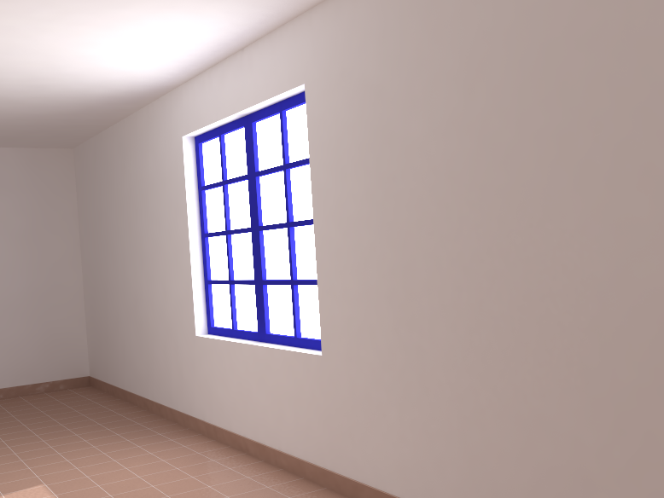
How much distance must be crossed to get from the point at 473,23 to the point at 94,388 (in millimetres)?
6099

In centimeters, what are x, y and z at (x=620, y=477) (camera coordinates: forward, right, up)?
(246, 94, -75)

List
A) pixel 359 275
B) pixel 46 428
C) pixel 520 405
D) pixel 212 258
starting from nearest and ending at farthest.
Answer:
pixel 520 405 < pixel 359 275 < pixel 212 258 < pixel 46 428

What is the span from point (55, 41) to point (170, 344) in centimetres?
255

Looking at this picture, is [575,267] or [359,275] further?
[359,275]

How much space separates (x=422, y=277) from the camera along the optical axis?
128 inches

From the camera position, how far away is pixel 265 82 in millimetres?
4338

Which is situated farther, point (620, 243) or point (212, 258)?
point (212, 258)

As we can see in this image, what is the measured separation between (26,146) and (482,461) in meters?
6.17

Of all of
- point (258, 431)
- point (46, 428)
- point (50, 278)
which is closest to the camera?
point (258, 431)

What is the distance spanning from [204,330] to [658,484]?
3.67 m

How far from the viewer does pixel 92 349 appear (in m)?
7.78

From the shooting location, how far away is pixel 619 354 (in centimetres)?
244

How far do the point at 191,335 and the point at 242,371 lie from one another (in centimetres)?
84

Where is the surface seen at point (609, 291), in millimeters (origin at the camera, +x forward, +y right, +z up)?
(2461, 902, -138)

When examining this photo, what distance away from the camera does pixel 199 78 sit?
202 inches

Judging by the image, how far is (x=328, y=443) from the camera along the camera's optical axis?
398 centimetres

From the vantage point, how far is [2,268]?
24.7 feet

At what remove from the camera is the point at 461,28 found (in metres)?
2.98

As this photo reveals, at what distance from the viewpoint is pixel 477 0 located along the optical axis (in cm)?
290

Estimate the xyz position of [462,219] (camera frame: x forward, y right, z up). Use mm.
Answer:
(3030, 520, 117)

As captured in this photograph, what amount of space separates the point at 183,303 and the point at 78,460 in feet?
4.33

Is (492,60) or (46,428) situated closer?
(492,60)
